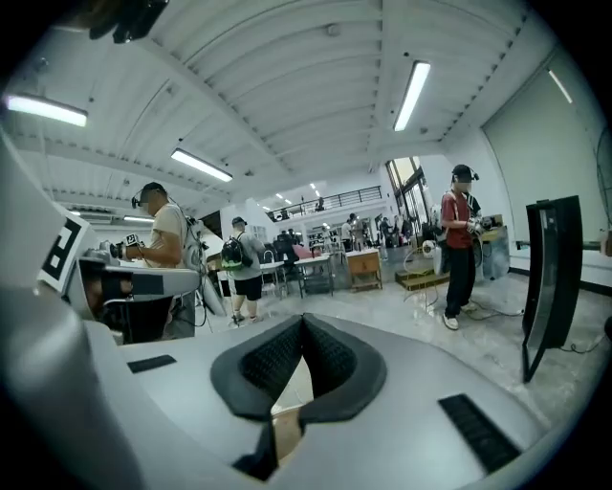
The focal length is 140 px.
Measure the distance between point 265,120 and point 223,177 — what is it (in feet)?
4.115

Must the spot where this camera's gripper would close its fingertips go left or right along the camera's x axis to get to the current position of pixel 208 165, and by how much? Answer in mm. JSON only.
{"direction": "left", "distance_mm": 1474}

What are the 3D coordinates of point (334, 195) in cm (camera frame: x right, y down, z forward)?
(100.2, -153.9, 462.5)

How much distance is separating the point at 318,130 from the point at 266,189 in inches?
79.06

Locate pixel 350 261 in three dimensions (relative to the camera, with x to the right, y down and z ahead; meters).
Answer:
(0.870, 0.374, 2.620)

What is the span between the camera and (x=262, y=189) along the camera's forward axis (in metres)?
3.485

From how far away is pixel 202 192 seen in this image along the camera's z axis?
9.451ft

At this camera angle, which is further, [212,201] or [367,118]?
[212,201]

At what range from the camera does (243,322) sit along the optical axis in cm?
201.5

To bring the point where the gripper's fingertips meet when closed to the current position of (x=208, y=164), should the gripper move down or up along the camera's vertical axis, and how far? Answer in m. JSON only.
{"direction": "up", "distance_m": 1.269}

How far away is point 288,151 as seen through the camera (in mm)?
2282

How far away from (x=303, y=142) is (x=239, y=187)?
6.665ft

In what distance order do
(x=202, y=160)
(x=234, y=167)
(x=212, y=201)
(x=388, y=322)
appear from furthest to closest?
(x=212, y=201)
(x=234, y=167)
(x=202, y=160)
(x=388, y=322)

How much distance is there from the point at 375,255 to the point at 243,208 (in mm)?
3361

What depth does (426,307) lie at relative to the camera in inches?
56.19

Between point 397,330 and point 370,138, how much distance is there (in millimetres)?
3091

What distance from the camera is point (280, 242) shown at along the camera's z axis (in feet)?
11.440

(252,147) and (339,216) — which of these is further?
(339,216)

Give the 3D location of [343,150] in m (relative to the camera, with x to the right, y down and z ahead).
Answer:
(0.846, -1.944, 2.721)

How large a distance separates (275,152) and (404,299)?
334.2cm

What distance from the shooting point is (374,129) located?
1.997m

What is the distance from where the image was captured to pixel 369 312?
1.766m

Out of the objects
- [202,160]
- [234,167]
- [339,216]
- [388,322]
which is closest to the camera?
[388,322]

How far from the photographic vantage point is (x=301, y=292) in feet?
9.481

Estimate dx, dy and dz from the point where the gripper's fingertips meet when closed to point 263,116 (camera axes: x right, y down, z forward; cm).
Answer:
(-54.5, -176.0, 144.7)

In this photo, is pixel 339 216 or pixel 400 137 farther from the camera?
pixel 339 216

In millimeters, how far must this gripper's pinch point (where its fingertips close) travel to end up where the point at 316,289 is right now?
3150
